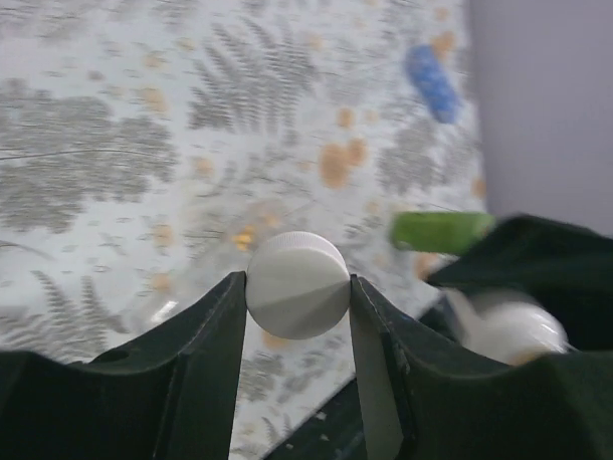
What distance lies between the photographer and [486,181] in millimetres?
711

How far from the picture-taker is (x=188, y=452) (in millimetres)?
75

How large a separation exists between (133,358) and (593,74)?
70.5 cm

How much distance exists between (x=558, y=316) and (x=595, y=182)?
0.471 metres

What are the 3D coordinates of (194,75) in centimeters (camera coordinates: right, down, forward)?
(-8.5, -11.7, 29.8)

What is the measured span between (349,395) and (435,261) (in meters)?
0.235

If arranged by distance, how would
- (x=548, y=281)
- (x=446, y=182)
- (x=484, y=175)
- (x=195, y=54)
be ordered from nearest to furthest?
(x=548, y=281), (x=195, y=54), (x=446, y=182), (x=484, y=175)

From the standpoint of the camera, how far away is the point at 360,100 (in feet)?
1.435

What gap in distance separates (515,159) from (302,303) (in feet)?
2.136

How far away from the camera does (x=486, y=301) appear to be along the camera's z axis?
0.218 metres

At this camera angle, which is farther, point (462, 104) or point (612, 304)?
point (462, 104)

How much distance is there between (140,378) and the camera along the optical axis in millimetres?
52

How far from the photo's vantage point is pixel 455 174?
60.4 cm

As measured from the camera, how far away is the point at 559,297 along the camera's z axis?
24.7 cm

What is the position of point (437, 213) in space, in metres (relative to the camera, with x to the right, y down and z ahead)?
(0.152, -0.019, 0.457)

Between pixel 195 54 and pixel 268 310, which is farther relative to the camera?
pixel 195 54

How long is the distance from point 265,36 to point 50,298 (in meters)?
0.265

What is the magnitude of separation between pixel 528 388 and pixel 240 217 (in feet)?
0.997

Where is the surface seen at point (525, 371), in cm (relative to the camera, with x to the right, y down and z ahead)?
(2.2, 1.4, 3.9)

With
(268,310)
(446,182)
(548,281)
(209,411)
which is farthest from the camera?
(446,182)

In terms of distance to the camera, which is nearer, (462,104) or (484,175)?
(462,104)

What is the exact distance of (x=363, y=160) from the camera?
17.50 inches

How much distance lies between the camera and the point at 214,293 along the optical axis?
0.387 ft
